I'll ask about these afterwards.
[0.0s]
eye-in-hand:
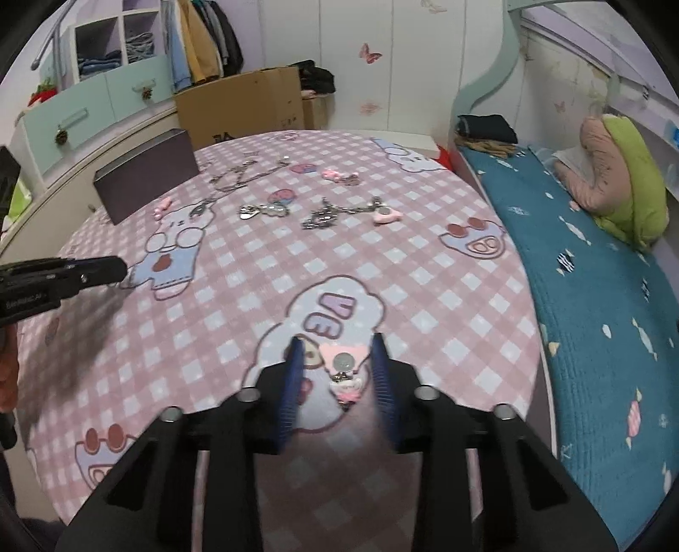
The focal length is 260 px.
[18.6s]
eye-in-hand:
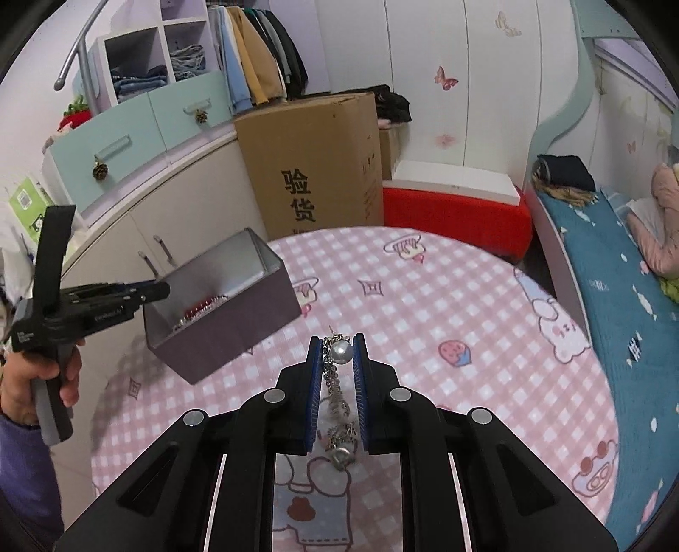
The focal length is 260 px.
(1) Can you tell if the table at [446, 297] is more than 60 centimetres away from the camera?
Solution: no
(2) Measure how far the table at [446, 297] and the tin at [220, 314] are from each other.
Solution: ~21.6 centimetres
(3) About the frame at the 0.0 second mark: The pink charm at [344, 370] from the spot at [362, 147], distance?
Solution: ~29.9 centimetres
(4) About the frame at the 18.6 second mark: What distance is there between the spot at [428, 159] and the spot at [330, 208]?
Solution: ~79.0 centimetres
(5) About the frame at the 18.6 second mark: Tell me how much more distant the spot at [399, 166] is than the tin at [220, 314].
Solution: ~107.8 centimetres
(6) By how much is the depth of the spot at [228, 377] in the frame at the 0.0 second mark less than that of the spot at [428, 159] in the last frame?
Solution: 118.3 centimetres
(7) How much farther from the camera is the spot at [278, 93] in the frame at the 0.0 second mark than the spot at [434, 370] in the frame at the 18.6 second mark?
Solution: 56.4 centimetres
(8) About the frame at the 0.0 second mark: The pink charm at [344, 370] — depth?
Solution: ~12.1 centimetres
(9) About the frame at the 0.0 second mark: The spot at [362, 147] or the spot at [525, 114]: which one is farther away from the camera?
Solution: the spot at [525, 114]
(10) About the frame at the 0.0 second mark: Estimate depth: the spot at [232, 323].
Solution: ~14.2 centimetres
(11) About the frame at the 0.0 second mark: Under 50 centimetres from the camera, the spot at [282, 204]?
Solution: yes
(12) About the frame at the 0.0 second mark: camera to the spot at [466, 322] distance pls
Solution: ~13.4 centimetres
